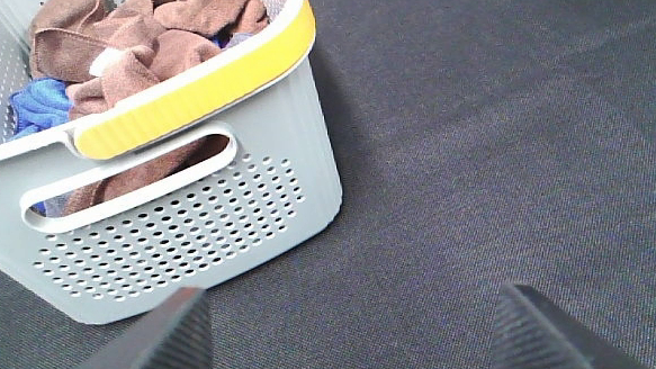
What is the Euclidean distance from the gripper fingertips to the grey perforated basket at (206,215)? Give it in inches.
10.2 inches.
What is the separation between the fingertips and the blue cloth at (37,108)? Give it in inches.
17.6 inches.
